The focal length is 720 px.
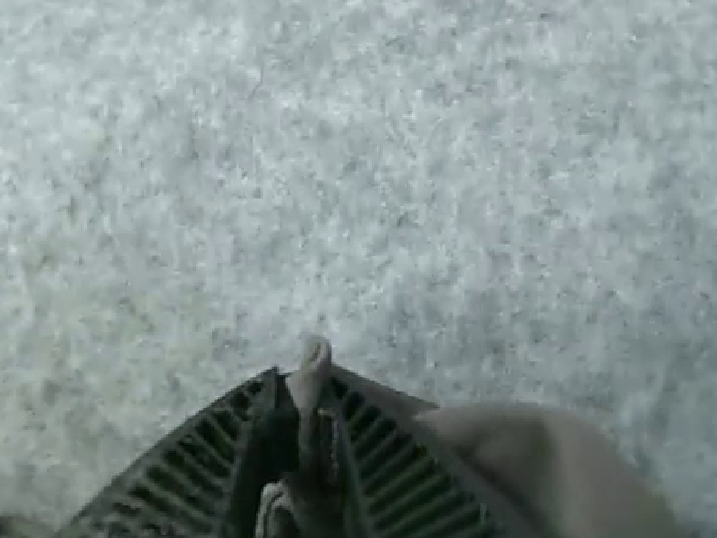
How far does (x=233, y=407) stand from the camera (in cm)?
11.8

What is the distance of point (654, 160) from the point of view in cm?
14.2

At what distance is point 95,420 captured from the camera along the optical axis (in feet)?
0.49

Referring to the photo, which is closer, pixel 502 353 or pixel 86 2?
pixel 502 353

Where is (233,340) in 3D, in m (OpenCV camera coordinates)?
(-0.026, 0.015, 0.148)

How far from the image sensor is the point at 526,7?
0.15 metres

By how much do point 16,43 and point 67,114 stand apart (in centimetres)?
2.2

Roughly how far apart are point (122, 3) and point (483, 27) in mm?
80

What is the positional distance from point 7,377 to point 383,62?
105mm

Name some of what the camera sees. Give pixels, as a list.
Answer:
- dark shirt [554,481]

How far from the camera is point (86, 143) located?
0.16 meters

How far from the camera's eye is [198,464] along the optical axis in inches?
4.08

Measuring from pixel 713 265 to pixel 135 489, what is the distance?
0.359ft

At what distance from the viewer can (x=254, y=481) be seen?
0.11 metres

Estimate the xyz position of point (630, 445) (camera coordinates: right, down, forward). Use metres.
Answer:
(0.051, 0.033, 0.133)

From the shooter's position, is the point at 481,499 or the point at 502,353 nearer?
the point at 481,499

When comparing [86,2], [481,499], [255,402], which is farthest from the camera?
[86,2]

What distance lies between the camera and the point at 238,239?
0.496 ft
